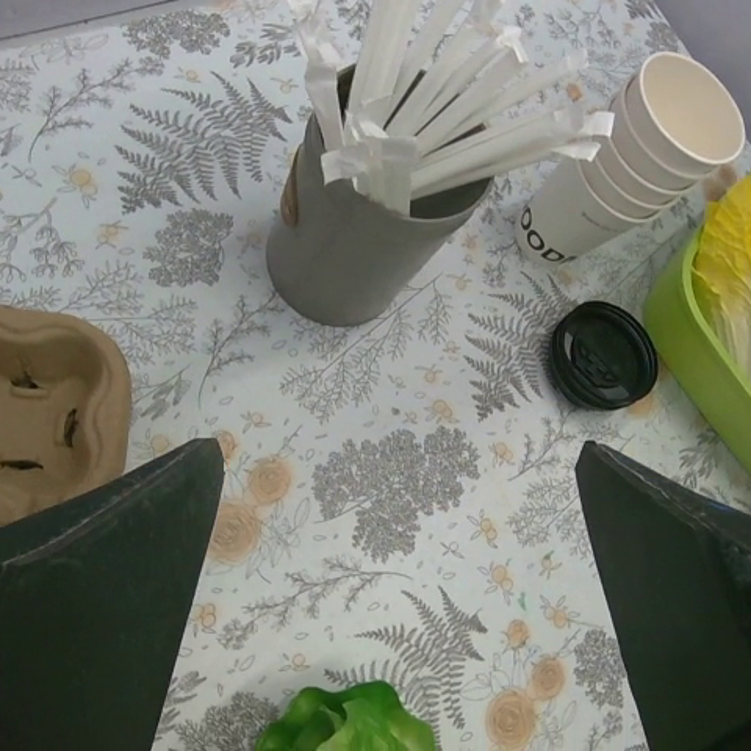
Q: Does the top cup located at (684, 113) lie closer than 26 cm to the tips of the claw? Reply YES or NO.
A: NO.
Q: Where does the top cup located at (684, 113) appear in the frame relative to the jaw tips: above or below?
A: In the frame, the top cup located at (684, 113) is above the jaw tips.
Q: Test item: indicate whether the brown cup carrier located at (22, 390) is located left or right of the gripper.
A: Should be left.
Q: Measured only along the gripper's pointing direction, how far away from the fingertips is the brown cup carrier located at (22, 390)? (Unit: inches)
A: 5 in in the pointing direction.
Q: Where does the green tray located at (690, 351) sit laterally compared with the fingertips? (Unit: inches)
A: 10 in to the right.
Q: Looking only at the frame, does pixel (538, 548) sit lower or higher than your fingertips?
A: In the frame, pixel (538, 548) appears lower than the fingertips.
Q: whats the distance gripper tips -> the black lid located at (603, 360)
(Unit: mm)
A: About 407 mm from the black lid located at (603, 360).
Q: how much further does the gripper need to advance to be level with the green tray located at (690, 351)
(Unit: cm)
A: Looks like 27 cm.
